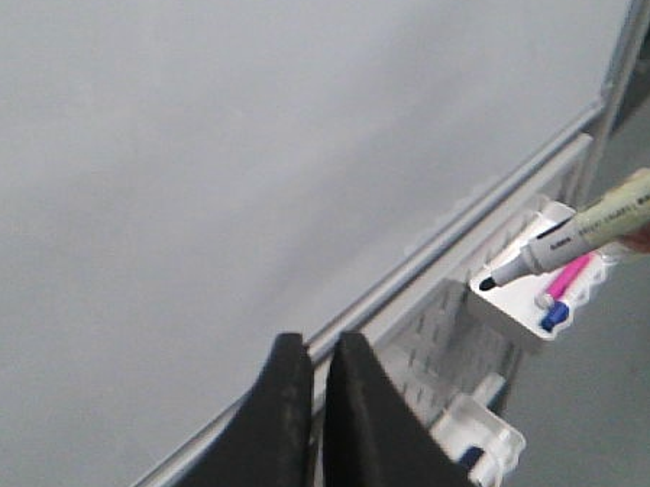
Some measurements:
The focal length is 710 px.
Query: What's the depth to the whiteboard @ (149, 81), in millimeters? Answer in JSON.
Result: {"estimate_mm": 227}
Query: Find the depth of the white holder @ (518, 296). Use millimeters. Answer in JSON.
Result: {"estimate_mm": 686}
Query: Less than 900 millimeters from the camera: is that where the spot at pixel (471, 28) is? Answer in JSON.
Result: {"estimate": true}
Query: Tell me how far into the scene the spot at pixel (553, 189) sits, measured from the camera. Use millimeters. Answer in JSON.
Result: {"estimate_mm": 742}
Query: How far back from the lens is the spot at pixel (332, 332), in millimeters? Answer in JSON.
Result: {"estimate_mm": 441}
Query: depth from camera for the spot at pixel (61, 402)
Use millimeters. Answer in JSON.
Result: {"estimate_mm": 272}
